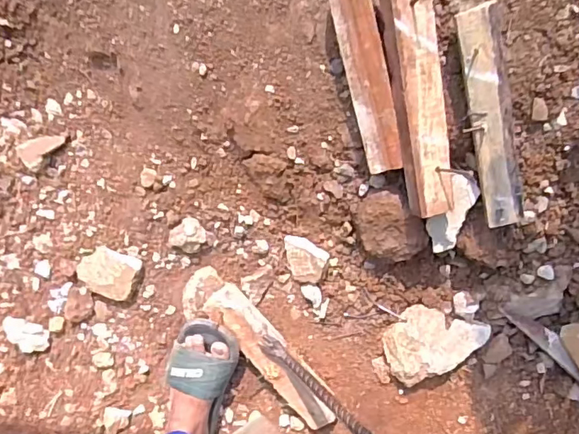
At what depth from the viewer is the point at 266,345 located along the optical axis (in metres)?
0.814

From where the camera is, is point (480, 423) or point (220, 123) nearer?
point (220, 123)

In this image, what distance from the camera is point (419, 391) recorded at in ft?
3.012

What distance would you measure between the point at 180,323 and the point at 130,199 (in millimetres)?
231

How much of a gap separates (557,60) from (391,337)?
49.8 cm

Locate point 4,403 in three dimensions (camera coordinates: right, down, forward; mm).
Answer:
(-518, 343, 927)

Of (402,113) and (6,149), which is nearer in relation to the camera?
(402,113)

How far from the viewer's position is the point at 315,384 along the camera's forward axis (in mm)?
739

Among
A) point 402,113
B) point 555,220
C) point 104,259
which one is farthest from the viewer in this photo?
point 104,259

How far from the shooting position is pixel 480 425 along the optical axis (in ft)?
3.072

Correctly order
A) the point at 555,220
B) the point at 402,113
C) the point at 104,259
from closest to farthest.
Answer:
the point at 402,113 < the point at 555,220 < the point at 104,259

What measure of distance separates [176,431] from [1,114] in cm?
61.5

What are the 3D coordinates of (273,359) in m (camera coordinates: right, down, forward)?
(-0.026, 0.237, 0.821)

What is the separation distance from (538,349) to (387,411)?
0.315 meters

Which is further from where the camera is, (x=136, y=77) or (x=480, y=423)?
(x=480, y=423)

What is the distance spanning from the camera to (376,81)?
70.6 cm

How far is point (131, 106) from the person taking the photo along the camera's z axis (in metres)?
0.865

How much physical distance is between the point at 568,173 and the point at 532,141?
0.276 ft

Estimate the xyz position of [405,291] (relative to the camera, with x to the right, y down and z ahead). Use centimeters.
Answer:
(21.0, 13.5, 88.4)

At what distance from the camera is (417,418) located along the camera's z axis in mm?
929

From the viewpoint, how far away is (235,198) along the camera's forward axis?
85.2cm

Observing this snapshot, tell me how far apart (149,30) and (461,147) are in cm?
49.6

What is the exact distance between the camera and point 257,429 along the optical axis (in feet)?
1.925
